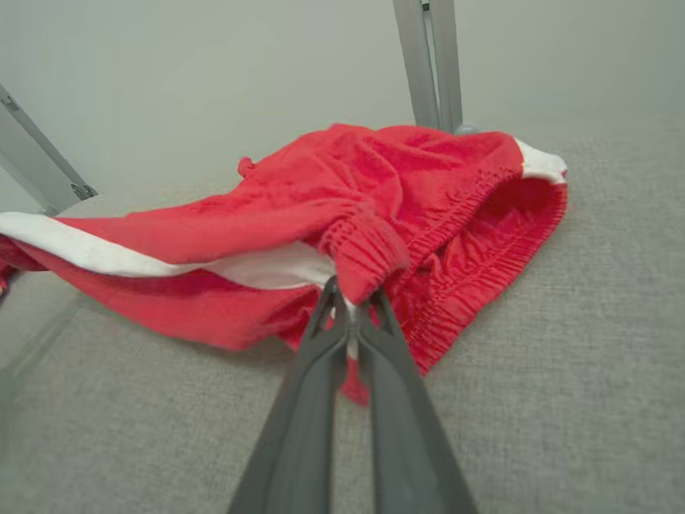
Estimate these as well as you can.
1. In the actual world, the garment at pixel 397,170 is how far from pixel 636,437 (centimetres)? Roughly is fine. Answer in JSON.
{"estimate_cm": 18}
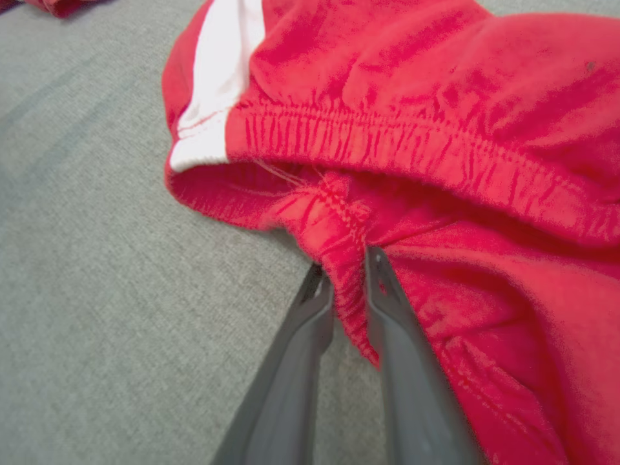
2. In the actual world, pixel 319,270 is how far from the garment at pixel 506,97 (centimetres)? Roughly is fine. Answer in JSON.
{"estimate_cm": 7}
